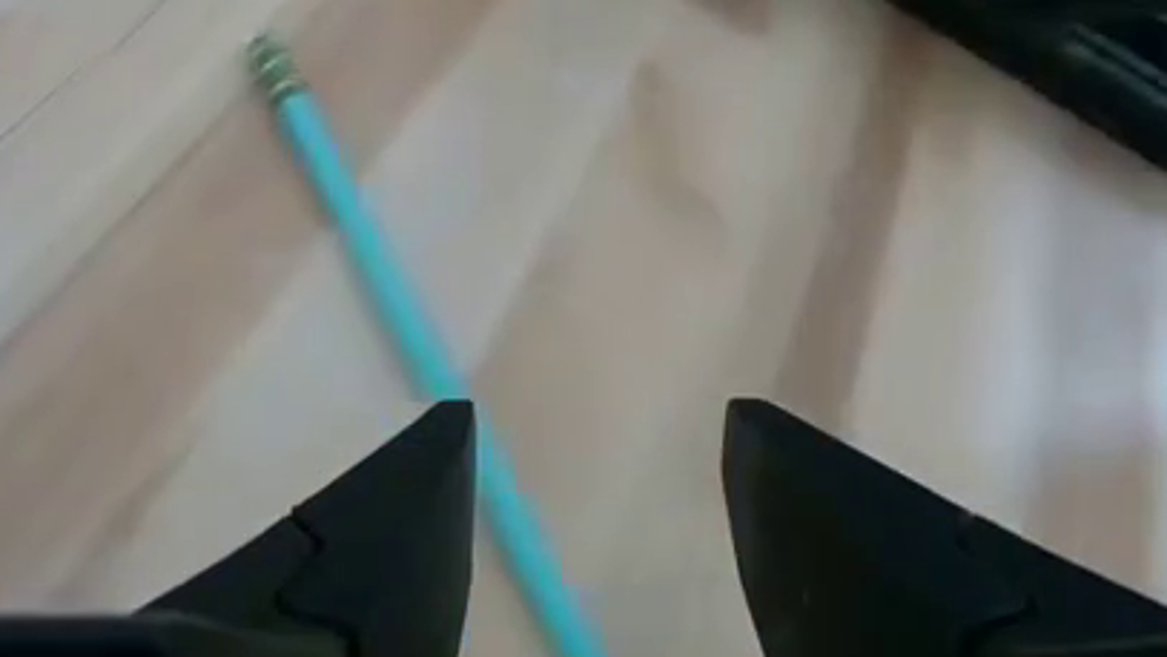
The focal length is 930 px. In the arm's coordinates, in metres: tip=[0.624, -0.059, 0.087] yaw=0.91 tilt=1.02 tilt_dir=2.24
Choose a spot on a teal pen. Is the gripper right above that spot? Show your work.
Teal pen: pixel (431, 362)
Spot straight below the gripper: (422, 629)
Offset right in the image ≈ -0.001 m
Offset up in the image ≈ 0.055 m
Image right, in the arm's axes = (cos(yaw), sin(yaw)) = (cos(0.91), sin(0.91)) = (0.614, 0.790)
Image up, in the arm's axes = (-sin(yaw), cos(yaw)) = (-0.790, 0.614)
Move = offset right × image right + offset up × image up = -0.001 × (0.614, 0.790) + 0.055 × (-0.790, 0.614) = (-0.044, 0.033) m
Target = tip + move = (0.624, -0.059) + (-0.044, 0.033) = (0.580, -0.026) m
Distance to move = √((-0.044)² + 0.033²) = 0.055 m
Lined up (within 0.02 m)? 0.055 ≥ 0.02, so no
